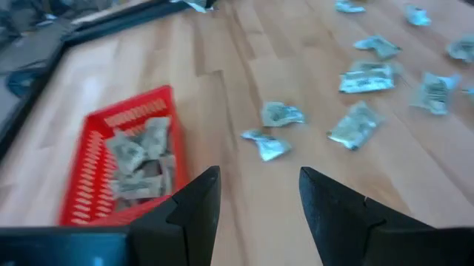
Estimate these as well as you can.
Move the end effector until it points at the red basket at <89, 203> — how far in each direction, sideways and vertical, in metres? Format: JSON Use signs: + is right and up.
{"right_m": -0.158, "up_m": -0.089}

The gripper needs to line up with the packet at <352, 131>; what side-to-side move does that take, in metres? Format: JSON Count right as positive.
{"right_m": 0.106}

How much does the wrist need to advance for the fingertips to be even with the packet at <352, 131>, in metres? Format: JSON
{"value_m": 0.136}

